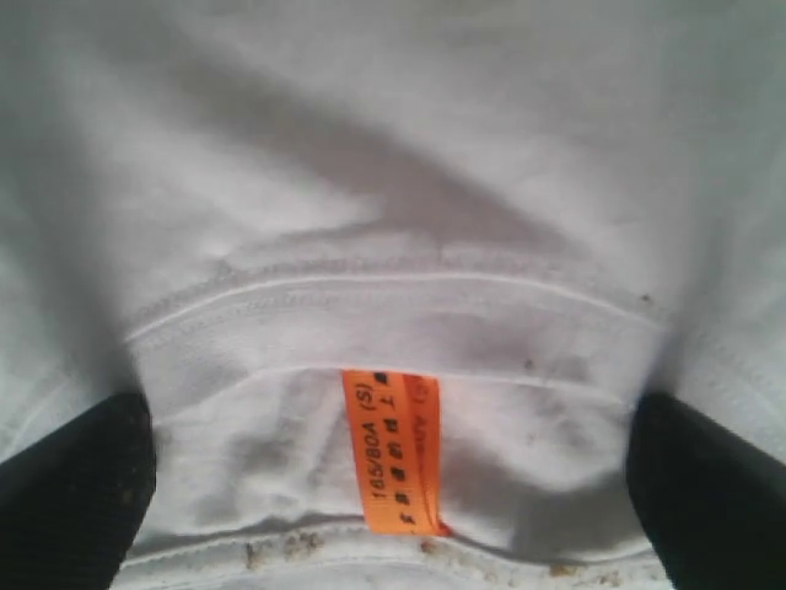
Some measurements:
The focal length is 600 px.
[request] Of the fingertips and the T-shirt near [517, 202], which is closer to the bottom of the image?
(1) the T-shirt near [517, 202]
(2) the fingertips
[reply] (2) the fingertips
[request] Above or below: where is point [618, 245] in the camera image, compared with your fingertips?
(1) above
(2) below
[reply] (1) above
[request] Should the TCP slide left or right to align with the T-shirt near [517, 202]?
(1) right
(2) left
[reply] (1) right
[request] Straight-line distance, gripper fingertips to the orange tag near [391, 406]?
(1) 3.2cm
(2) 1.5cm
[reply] (2) 1.5cm
